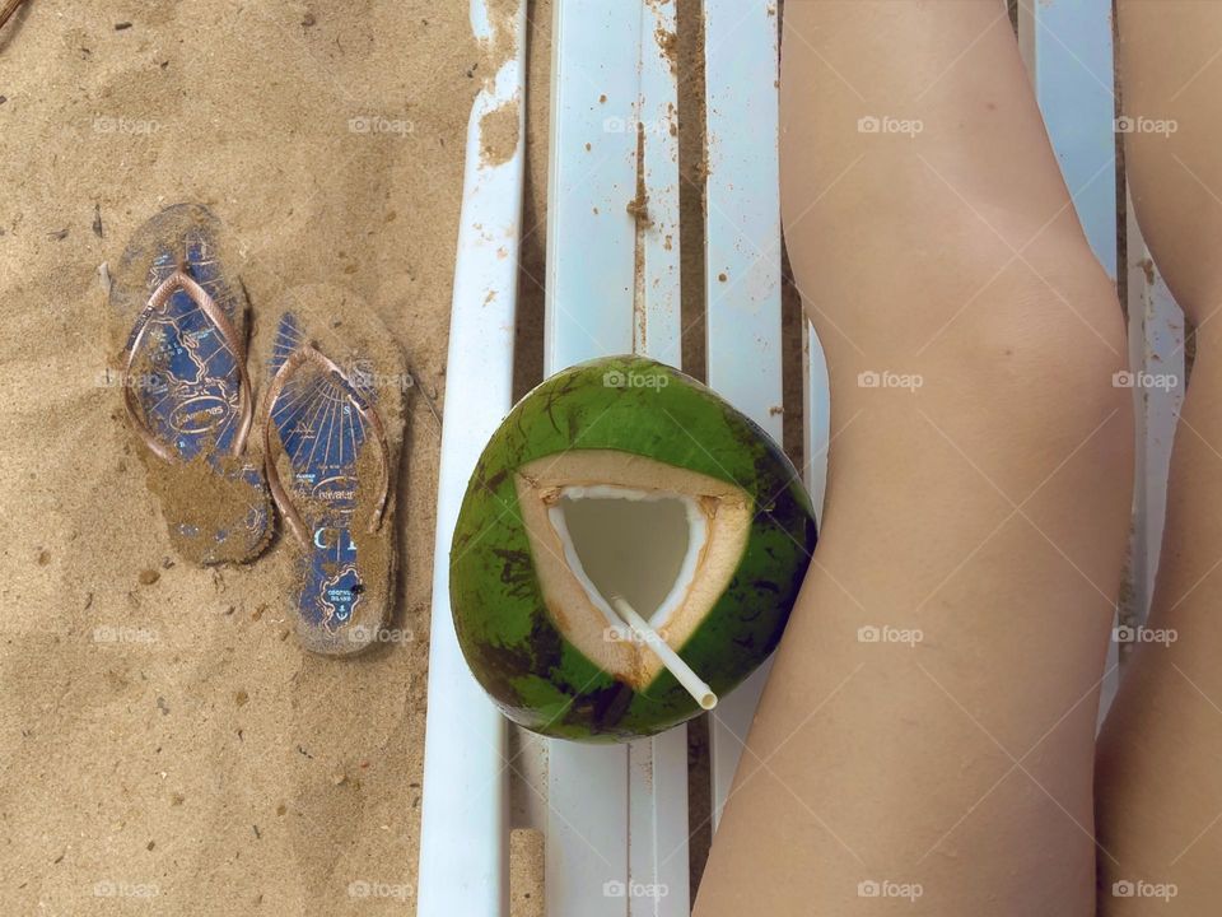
I'm about to grab the white drinking straw. How wide is it (inches)?
Answer:
0.3 inches
In this image, which is closer: the blue flip flop at x=336, y=462 or the white drinking straw?
Answer:
the white drinking straw
How far does the blue flip flop at x=336, y=462 extend at its longest (inches)?
Answer:
9.7 inches
is the blue flip flop at x=336, y=462 thinner than 2.6 inches across
Return a boolean.
Answer:
false
